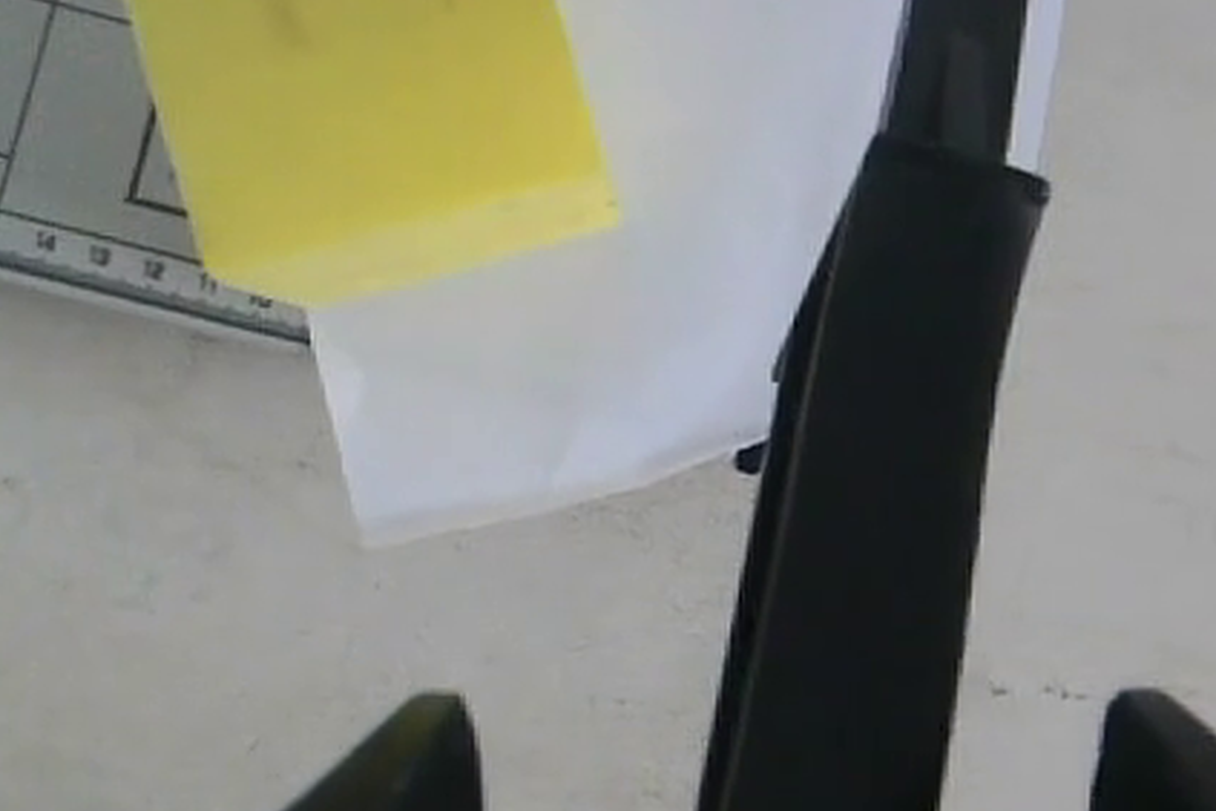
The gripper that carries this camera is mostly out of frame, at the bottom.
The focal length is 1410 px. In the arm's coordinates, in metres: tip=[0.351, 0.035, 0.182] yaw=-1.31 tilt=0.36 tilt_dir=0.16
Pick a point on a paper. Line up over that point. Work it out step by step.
Paper: at (562, 375)
Going straight down, the gripper lands at: (790, 789)
Gap right in the image ≈ -0.037 m
Gap up in the image ≈ 0.038 m
Image right, in the arm's axes = (cos(yaw), sin(yaw)) = (cos(-1.31), sin(-1.31)) = (0.258, -0.966)
Image up, in the arm's axes = (-sin(yaw), cos(yaw)) = (0.966, 0.258)
Move = gap right · image right + gap up · image up = -0.037 · (0.258, -0.966) + 0.038 · (0.966, 0.258) = (0.027, 0.046) m
New position = tip + move = (0.351, 0.035) + (0.027, 0.046) = (0.378, 0.081) m
Distance to move = √(0.027² + 0.046²) = 0.053 m
Lined up to begin with (within 0.02 m)? 0.053 ≥ 0.02, so no
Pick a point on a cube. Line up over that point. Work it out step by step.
Cube: at (378, 122)
Going straight down, the gripper lands at: (790, 789)
Gap right in the image ≈ -0.059 m
Gap up in the image ≈ 0.074 m
Image right, in the arm's axes = (cos(yaw), sin(yaw)) = (cos(-1.31), sin(-1.31)) = (0.258, -0.966)
Image up, in the arm's axes = (-sin(yaw), cos(yaw)) = (0.966, 0.258)
Move = gap right · image right + gap up · image up = -0.059 · (0.258, -0.966) + 0.074 · (0.966, 0.258) = (0.056, 0.076) m
New position = tip + move = (0.351, 0.035) + (0.056, 0.076) = (0.407, 0.111) m
Distance to move = √(0.056² + 0.076²) = 0.094 m
Lined up to begin with (within 0.02 m)? 0.094 ≥ 0.02, so no
